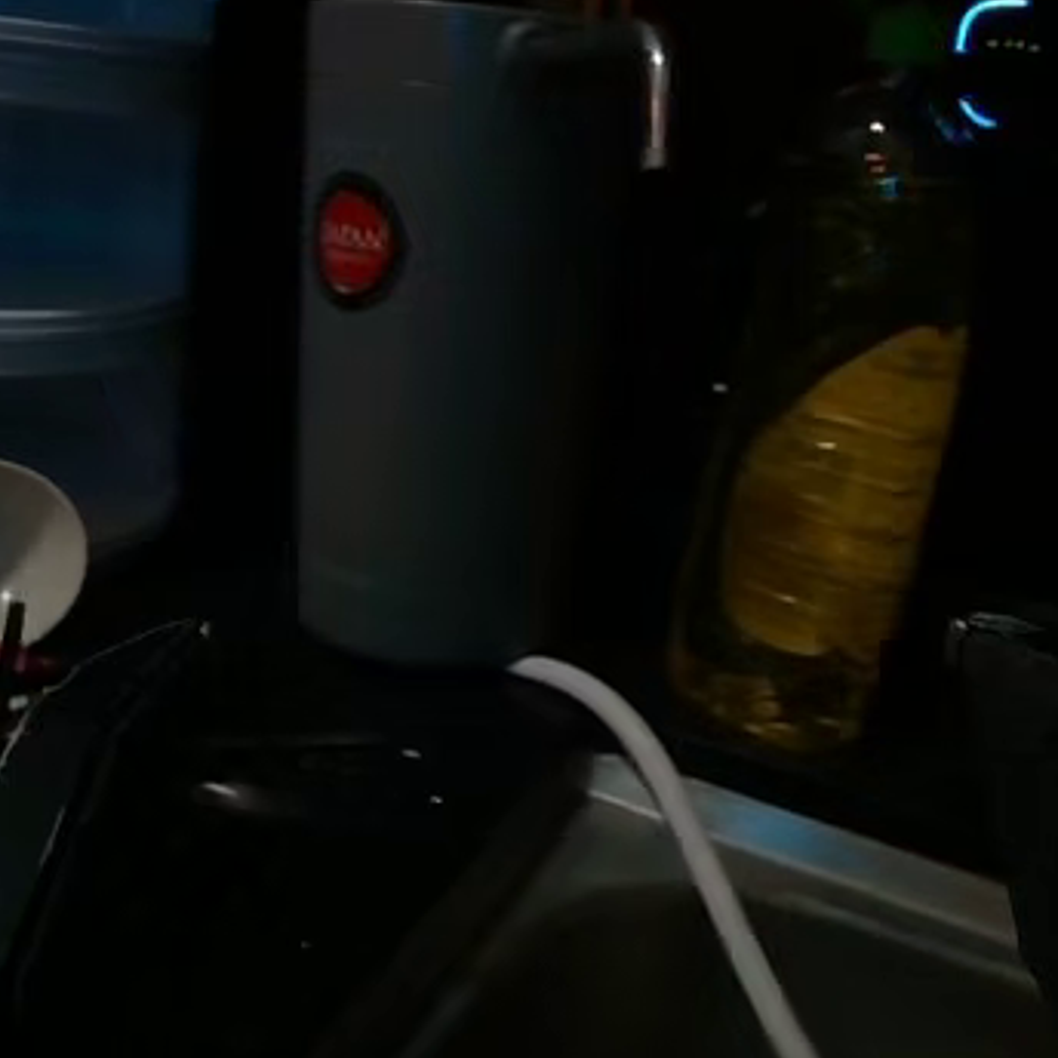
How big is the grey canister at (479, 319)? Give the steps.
Physical size: about 23.6 cm
Endpoints: (470, 661), (489, 6)
Apparent size = sqrt((489 - 470)^2 + (661 - 6)^2) = 655 px
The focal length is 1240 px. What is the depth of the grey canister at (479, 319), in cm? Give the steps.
Depth = focal length * physical size / apparent size = 1240 * 23.6 / 655 = 44.7 cm
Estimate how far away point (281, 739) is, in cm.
37.2
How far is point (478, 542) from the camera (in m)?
0.464
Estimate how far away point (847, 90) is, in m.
0.421
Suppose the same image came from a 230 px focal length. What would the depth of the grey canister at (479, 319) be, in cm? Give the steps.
Depth = focal length * physical size / apparent size = 230 * 23.6 / 655 = 8.3 cm
